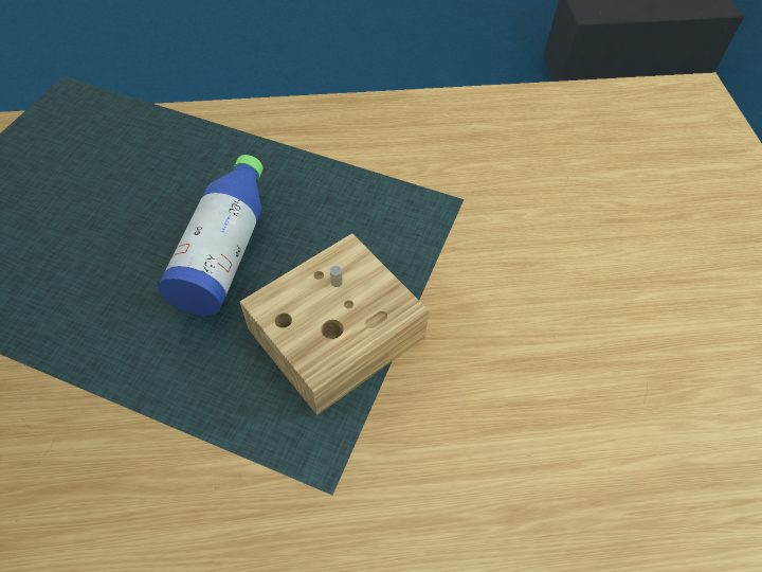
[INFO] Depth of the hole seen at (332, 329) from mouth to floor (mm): 28
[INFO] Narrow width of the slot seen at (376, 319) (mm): 11
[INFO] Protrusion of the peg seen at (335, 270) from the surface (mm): 19
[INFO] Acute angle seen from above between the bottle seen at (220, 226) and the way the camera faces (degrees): 10
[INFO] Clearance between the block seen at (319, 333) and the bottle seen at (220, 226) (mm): 25
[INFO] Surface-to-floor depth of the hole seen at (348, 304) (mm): 5
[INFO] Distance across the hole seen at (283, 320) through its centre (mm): 16
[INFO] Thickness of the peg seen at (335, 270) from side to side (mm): 11
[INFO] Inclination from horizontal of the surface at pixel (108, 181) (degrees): 0
